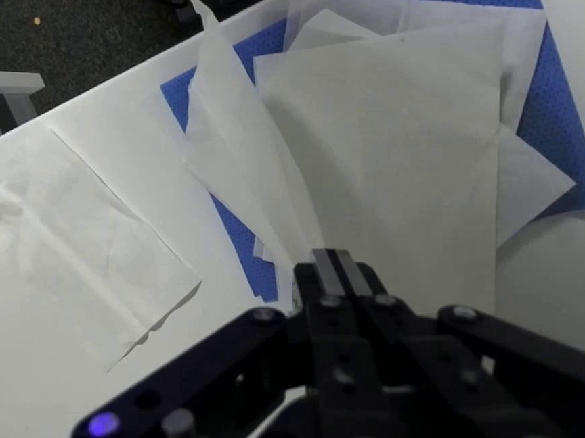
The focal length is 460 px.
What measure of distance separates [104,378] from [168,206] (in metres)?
0.196

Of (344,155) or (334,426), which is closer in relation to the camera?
(334,426)

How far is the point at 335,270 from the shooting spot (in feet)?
0.511

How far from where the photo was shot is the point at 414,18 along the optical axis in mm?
307

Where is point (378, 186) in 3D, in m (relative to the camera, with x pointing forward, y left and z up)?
(0.336, -0.059, 0.023)

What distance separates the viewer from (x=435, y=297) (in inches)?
13.88

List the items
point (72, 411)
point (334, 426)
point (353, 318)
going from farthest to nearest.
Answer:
point (72, 411)
point (353, 318)
point (334, 426)

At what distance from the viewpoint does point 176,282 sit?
1.304 feet

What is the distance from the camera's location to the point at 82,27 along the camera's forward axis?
1.276 m

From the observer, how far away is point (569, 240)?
1.094 ft

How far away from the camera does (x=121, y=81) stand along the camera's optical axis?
36.2 cm

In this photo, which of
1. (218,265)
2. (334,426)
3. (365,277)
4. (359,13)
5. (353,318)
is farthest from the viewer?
(218,265)

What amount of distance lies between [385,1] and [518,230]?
0.585 feet

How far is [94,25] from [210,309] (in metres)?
1.180

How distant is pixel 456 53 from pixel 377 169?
0.086 metres

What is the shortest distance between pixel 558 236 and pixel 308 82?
0.199m

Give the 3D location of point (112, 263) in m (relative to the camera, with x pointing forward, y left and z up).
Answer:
(0.404, 0.163, -0.040)

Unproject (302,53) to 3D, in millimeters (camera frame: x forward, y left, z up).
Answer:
(320, -6, 113)

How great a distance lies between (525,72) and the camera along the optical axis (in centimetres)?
30.5

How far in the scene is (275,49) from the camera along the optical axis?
0.327 m

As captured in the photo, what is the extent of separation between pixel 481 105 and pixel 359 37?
90 millimetres

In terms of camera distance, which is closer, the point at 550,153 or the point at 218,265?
the point at 550,153
